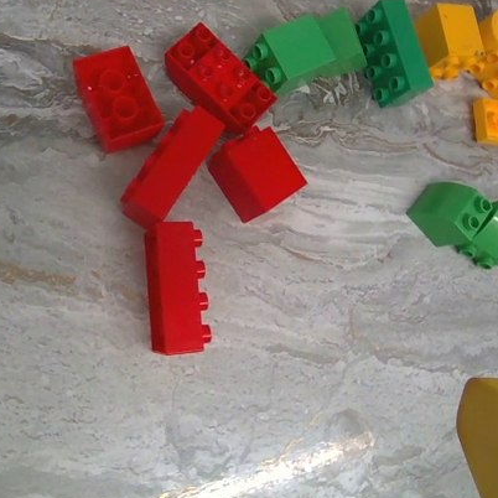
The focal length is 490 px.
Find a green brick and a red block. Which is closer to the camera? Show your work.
Green brick: pixel (397, 71), depth ≈ 31.0 cm
Red block: pixel (124, 114), depth ≈ 25.8 cm
Comparison: 25.8 < 31.0
Answer: red block
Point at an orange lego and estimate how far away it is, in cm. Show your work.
Location: (446, 30)
Endpoints: (439, 4), (462, 70)
Apparent size = √((462 − 439)² + (70 − 4)²) = 70 px
Actual size ≈ 4.7 cm
Distance from the camera = focal length × actual size / apparent size = 490 × 4.7 / 70 = 32.9 cm
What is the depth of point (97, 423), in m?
0.240
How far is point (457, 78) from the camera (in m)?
0.360
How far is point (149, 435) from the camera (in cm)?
24.6
